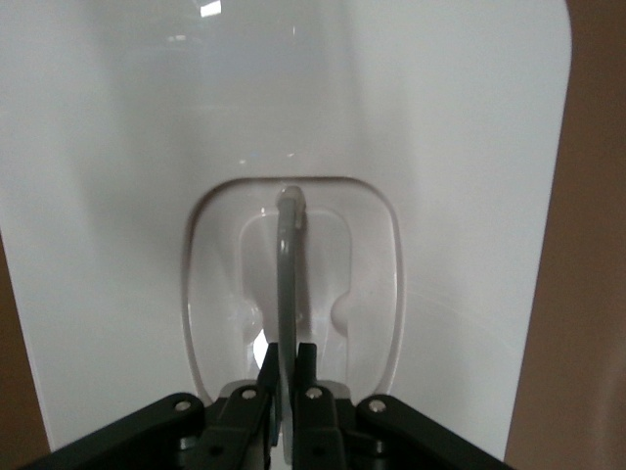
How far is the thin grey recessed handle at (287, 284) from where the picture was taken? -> ~170 mm
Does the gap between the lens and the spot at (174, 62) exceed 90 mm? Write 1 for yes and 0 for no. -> 1
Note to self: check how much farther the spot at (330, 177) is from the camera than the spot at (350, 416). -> ~91 mm
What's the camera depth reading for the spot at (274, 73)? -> ~188 mm
